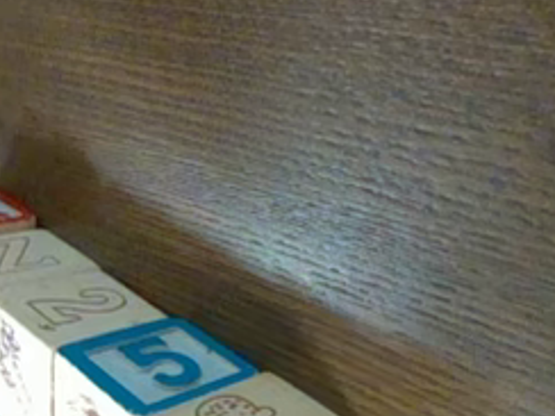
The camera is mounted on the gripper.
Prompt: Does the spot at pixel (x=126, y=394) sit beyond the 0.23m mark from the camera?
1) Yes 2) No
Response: 2)

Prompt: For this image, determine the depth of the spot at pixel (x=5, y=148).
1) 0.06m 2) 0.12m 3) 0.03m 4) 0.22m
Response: 4)

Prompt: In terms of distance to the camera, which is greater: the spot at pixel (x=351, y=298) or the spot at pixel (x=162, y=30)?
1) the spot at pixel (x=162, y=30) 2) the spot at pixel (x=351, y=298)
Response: 1)

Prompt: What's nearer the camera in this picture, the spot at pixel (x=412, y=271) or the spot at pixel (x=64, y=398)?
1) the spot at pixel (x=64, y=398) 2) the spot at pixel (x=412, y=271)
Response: 2)

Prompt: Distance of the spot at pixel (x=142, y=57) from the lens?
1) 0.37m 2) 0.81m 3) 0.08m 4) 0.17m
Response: 4)

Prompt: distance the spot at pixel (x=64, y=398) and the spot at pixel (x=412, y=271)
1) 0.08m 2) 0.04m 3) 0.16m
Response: 1)

